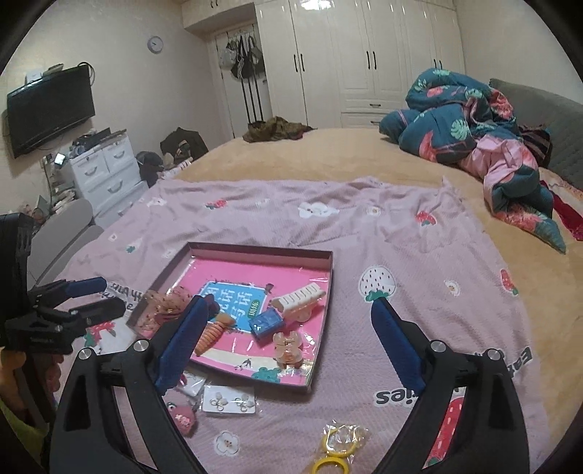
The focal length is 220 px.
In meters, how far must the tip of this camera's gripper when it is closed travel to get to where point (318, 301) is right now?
0.220

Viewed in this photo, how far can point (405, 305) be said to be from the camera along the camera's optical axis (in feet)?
0.945

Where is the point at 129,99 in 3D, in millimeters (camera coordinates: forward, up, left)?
(1408, 1337, 1533)

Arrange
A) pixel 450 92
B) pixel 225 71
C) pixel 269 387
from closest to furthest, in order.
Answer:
pixel 269 387, pixel 450 92, pixel 225 71

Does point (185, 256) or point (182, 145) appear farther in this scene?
point (182, 145)

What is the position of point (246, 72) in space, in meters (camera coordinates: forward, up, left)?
(2.496, 2.386, 0.615)

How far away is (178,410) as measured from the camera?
7.18 inches

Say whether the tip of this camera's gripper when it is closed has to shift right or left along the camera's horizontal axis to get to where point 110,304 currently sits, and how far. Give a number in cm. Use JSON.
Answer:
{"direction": "left", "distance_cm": 15.2}

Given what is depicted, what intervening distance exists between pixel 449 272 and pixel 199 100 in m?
3.250

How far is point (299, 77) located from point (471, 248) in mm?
2499

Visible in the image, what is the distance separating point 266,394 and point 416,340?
8.97 inches

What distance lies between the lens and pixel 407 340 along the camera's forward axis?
2.94 inches

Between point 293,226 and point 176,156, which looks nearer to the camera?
point 293,226

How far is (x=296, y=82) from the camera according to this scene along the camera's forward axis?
207.1 centimetres

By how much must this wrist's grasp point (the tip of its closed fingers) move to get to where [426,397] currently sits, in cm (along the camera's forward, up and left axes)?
(-8.4, -1.1, -4.0)

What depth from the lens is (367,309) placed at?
0.299 m

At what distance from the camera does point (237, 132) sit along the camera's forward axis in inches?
125.37

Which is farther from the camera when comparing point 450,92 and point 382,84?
point 382,84

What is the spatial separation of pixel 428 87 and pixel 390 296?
3.947 ft

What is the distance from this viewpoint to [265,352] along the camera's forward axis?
0.276 meters

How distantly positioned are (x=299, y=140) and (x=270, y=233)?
3.180 ft

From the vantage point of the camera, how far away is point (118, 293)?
38.2 centimetres

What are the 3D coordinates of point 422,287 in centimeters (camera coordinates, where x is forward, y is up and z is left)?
(30.2, -7.6, -21.0)

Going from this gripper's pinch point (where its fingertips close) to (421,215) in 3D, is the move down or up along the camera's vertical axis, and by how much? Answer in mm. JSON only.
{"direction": "up", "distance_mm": 93}

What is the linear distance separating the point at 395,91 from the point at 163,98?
258.3 cm

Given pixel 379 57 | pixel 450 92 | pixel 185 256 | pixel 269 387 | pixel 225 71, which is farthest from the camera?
pixel 225 71

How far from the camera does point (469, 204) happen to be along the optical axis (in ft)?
1.665
